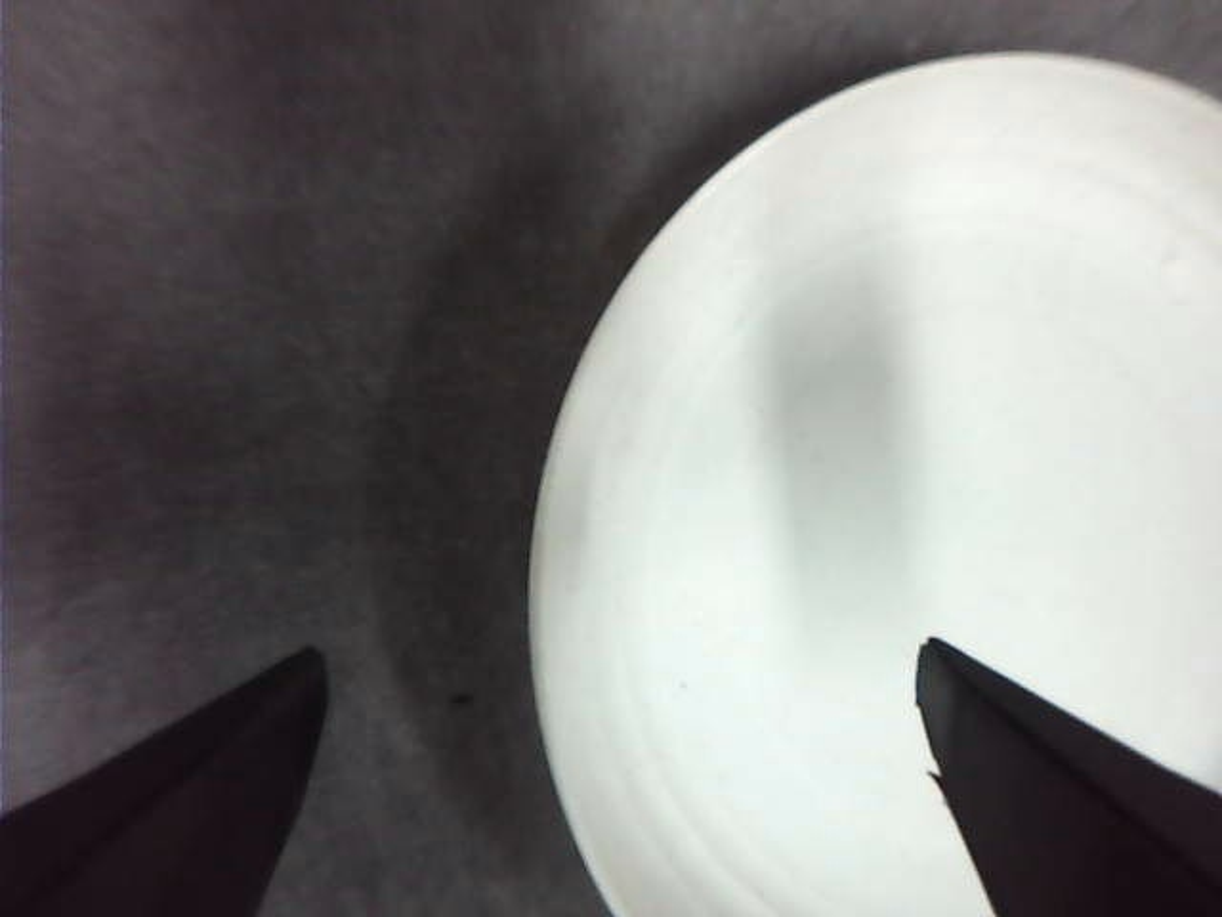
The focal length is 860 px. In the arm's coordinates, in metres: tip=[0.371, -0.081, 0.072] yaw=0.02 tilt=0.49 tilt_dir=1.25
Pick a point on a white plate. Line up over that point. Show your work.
White plate: at (898, 392)
Where the gripper would land: (599, 643)
Offset right in the picture ≈ 0.067 m
Offset up in the picture ≈ 0.050 m
Picture right, in the arm's axes = (cos(yaw), sin(yaw)) = (cos(0.02), sin(0.02)) = (1.000, 0.020)
Picture up, in the arm's axes = (-sin(yaw), cos(yaw)) = (-0.020, 1.000)
Move = offset right × picture right + offset up × picture up = 0.067 × (1.000, 0.020) + 0.050 × (-0.020, 1.000) = (0.066, 0.051) m
New position = tip + move = (0.371, -0.081) + (0.066, 0.051) = (0.437, -0.030) m
Length of the move = √(0.066² + 0.051²) = 0.083 m
Lined up before the move (within 0.02 m)? 0.083 ≥ 0.02, so no
